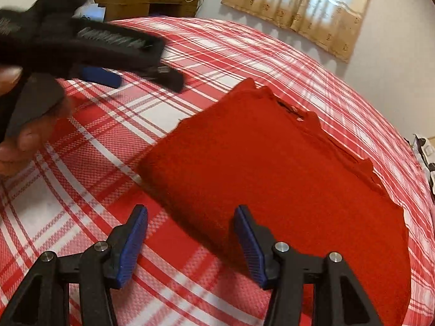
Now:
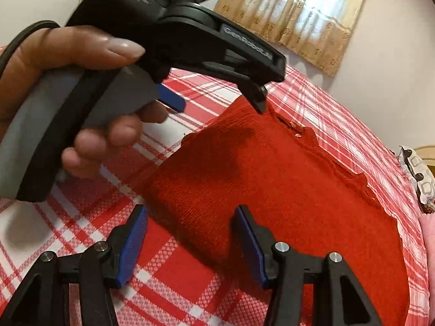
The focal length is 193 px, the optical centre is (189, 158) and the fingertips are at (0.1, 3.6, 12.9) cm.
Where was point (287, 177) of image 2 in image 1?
[287, 163]
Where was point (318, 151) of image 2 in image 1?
[321, 136]
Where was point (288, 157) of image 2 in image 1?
[288, 142]
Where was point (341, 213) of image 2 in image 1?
[343, 201]
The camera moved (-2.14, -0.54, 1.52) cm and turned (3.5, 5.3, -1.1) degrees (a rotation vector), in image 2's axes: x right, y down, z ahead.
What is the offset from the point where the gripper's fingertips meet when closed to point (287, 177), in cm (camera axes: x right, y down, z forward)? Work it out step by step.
In image 1: (287, 163)
Lens distortion: too large to triangulate
Depth by eye: about 16.9 cm
Right of the camera: about 9.4 cm
Down from the camera: about 1.9 cm
From the fingertips = (right, down, depth) - fingertips = (9.4, 1.9, 16.9) - (0.1, 3.6, 12.9) = (9.3, -1.7, 4.0) cm
Would the fingertips close on that exact spot? no
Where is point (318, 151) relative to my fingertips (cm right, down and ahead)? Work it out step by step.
In image 1: (321, 136)
Lens distortion: noticeable, but triangulation still works here
Corrected for the turn = (321, 136) rotated by (-3.5, -5.3, 1.1) degrees = (296, 151)
Disparity in x = 296 - 318 = -22 px
Pixels from centre = 296 - 189 = 107 px
Depth = (focal length * move right - pixels from centre * move ahead) / disparity = (193 * (-2.14) - 107 * 1.52) / (-22) = (-413.02 - 162.64) / (-22) = -575.66 / (-22) = 26.2 cm
Right of the camera: about 20.9 cm
Down from the camera: about -1.0 cm
From the fingertips = (right, down, depth) - fingertips = (20.9, -1.0, 26.2) - (0.1, 3.6, 12.9) = (20.8, -4.6, 13.3) cm
Would the fingertips close on that exact spot? no
